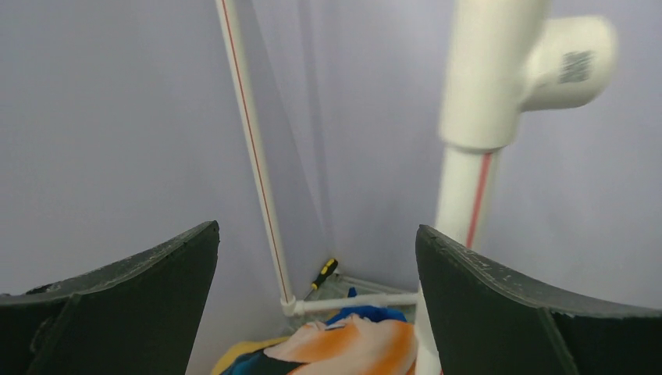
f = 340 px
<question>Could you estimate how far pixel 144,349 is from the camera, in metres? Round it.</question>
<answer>It's about 0.09 m away.</answer>
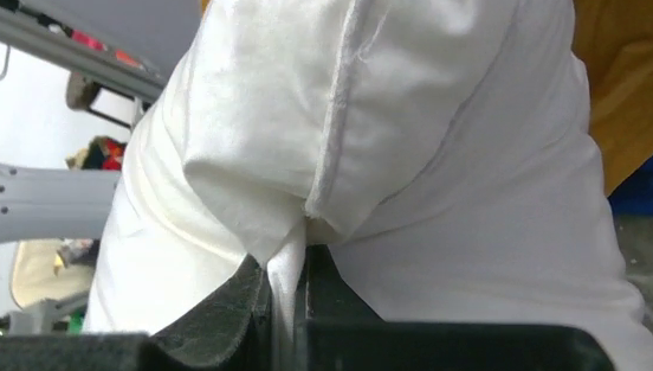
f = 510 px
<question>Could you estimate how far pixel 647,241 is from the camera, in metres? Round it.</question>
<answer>It's about 0.33 m away.</answer>
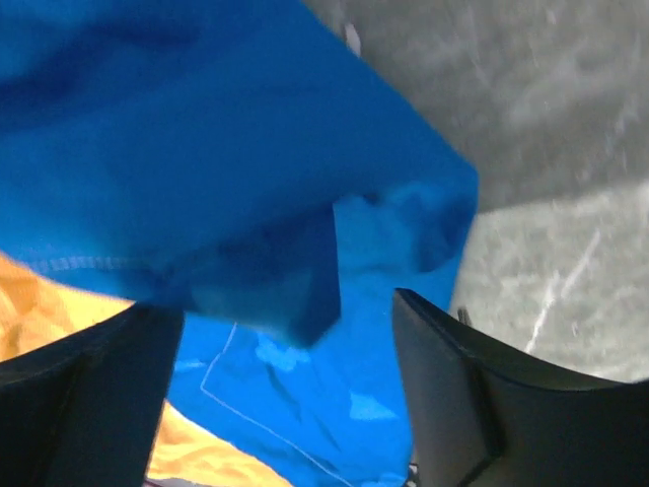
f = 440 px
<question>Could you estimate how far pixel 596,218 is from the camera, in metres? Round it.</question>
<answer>It's about 0.14 m away.</answer>
